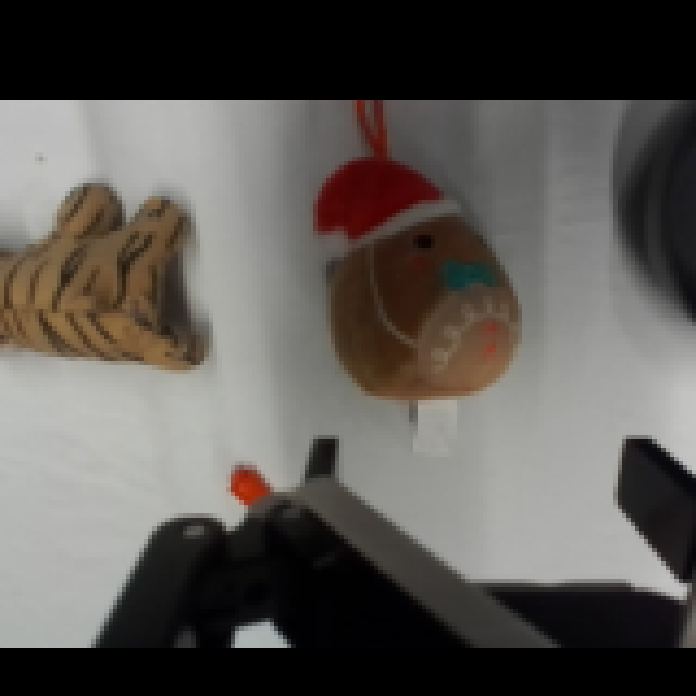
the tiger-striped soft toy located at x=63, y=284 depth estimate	25.4 centimetres
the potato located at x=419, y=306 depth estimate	24.7 centimetres
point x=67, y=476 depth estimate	35.4 centimetres
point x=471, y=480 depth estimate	35.4 centimetres
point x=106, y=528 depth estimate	36.3 centimetres
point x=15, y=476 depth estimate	35.4 centimetres
